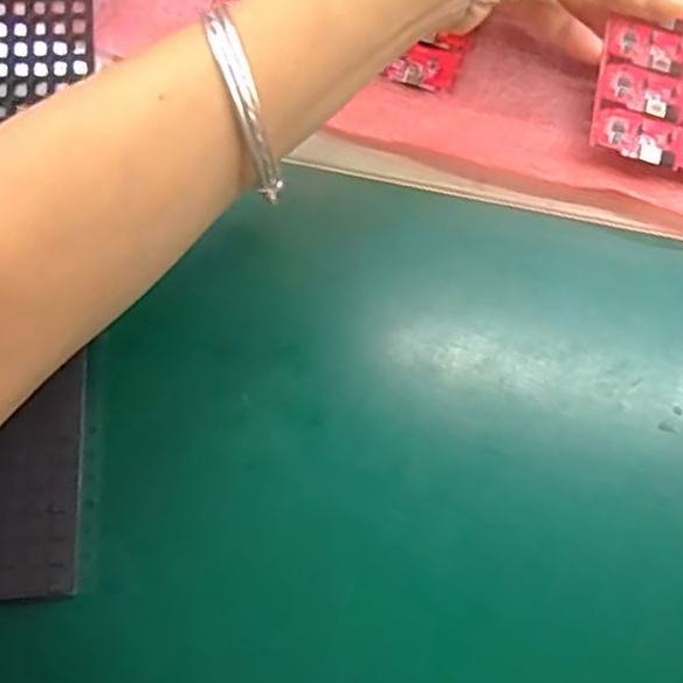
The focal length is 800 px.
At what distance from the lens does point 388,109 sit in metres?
0.334

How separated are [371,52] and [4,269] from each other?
0.135 metres

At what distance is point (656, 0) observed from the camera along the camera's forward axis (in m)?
0.320

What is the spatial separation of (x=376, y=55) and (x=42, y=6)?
0.526 feet

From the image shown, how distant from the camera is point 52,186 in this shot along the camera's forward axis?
224 millimetres

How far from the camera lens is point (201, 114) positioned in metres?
0.240

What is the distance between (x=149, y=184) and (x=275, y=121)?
1.80 inches

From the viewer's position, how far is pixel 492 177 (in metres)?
0.328

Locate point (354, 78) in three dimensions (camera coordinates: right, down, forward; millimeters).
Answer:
(5, -90, 271)

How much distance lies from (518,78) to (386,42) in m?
0.101

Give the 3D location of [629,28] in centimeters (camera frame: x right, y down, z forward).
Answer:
(12.2, -13.3, 32.9)

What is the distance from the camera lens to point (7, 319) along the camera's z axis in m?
0.233

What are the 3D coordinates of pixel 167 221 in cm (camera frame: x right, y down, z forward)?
(-5.4, -3.8, 25.3)

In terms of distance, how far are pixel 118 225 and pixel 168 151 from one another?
2.6 centimetres

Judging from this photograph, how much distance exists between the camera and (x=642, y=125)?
318 millimetres

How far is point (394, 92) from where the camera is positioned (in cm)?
34.1

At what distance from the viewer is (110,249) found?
0.243 m
